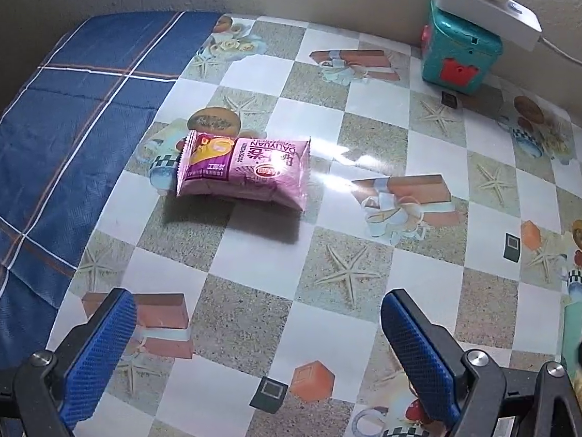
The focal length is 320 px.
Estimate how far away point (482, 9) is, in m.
0.20
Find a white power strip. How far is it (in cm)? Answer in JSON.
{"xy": [491, 9], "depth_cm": 19.5}
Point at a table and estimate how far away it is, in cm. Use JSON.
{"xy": [258, 263], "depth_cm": 23.3}
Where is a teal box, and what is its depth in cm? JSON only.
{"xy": [460, 56], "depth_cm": 24.8}
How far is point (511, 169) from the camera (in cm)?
24.8
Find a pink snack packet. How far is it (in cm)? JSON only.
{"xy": [244, 172], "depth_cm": 22.8}
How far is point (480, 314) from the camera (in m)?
0.20
